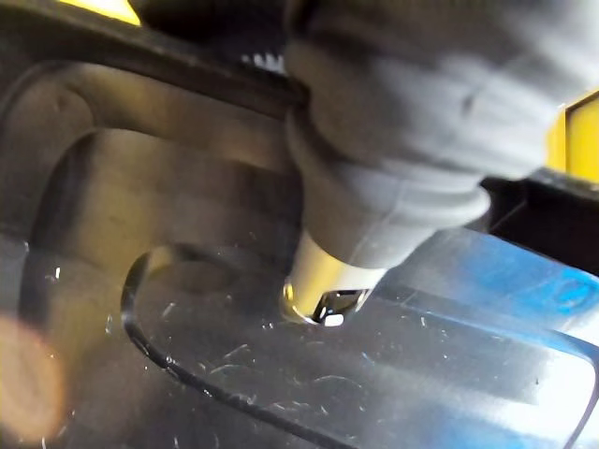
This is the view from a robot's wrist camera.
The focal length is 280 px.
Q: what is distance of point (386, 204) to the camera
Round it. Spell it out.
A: eight centimetres
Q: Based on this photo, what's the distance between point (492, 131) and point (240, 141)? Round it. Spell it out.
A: ten centimetres
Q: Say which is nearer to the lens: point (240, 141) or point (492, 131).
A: point (492, 131)
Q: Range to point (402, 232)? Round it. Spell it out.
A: nine centimetres
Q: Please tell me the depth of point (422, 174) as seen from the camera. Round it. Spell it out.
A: eight centimetres
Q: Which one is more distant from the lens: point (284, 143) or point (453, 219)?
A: point (284, 143)
